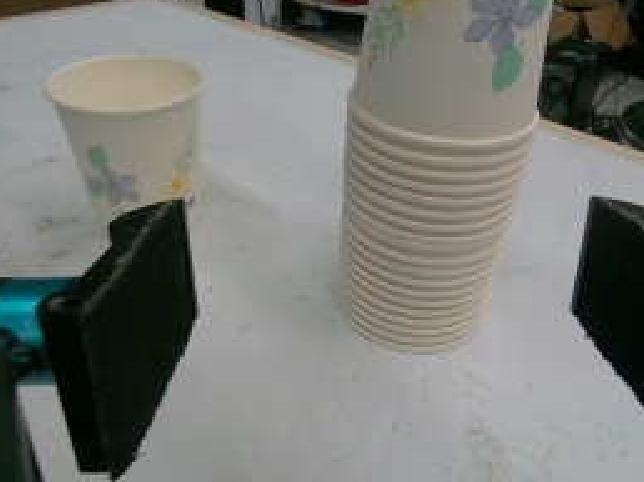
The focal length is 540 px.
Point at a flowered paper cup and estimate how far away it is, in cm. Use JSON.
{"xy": [445, 86], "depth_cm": 17.2}
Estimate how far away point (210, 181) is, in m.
0.34
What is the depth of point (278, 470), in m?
0.19
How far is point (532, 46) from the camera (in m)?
0.17
